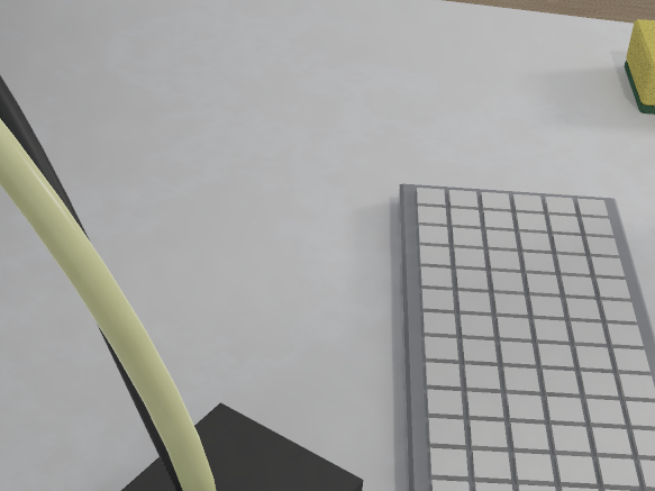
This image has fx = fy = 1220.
Query: the depth at point <527, 260>? Tell me briefly.
Result: The camera is separated from point <527, 260> by 66.0 centimetres.
Query: Is the gap between the camera and point <427, 482> smaller than 90 centimetres?
Result: yes
Query: Which one is closer to the lens, point <451, 487> or point <424, 129>, in this image? Tell me briefly.
Result: Comparing how far point <451, 487> and point <424, 129> are from the camera, the nearer is point <451, 487>.
